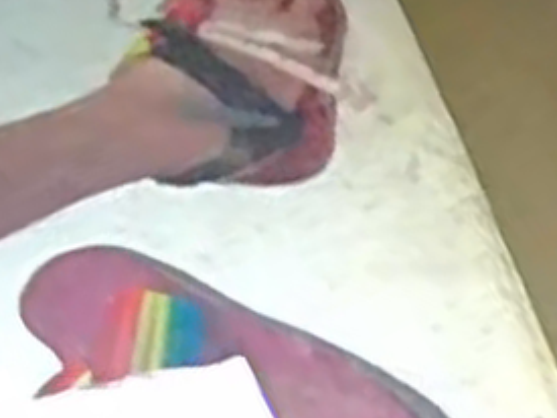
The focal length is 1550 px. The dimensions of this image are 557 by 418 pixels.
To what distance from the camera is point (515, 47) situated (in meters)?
0.824

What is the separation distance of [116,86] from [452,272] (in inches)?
8.33

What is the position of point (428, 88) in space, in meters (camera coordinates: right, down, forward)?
(0.073, -0.059, 0.766)

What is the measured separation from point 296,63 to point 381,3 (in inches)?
3.25

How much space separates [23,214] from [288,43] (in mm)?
204

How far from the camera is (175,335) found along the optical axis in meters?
0.584

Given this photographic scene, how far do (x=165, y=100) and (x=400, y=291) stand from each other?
0.187m

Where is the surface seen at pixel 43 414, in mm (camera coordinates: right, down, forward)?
(-84, 73, 550)

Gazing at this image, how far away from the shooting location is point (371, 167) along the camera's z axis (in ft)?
2.297

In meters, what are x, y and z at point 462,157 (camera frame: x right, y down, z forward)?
(0.084, -0.024, 0.717)

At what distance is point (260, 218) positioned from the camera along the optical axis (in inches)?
26.05

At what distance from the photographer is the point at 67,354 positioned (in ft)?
1.899

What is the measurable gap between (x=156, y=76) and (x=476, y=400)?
27.5cm

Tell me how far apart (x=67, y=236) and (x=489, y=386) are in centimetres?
18.6

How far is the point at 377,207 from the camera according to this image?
0.673 metres

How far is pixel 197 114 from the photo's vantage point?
0.737m

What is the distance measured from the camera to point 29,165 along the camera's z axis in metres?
0.692

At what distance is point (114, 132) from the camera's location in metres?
0.719
